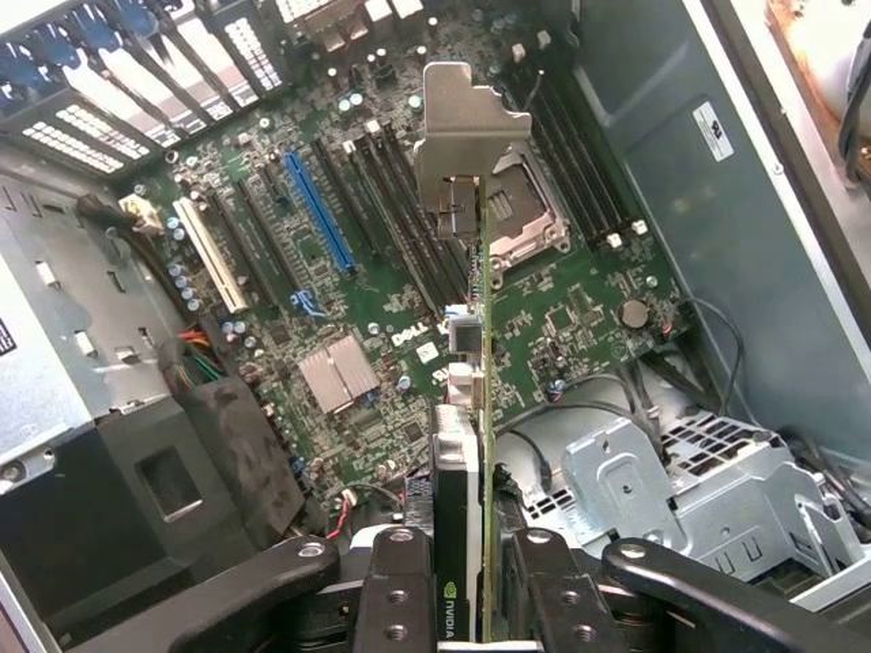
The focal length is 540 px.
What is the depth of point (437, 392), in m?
0.388
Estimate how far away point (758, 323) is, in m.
0.319
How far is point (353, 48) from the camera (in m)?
0.370
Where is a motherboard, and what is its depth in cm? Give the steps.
Location: (301, 241)
Opposite edges: (226, 338), (602, 143)
Span in pixels = sqrt((602 - 226)**2 + (338 - 143)**2) = 424 px
True span ~ 30.2 cm
Distance = focal length * true span / span in pixels = 540 * 30.2 / 424 = 38.5 cm
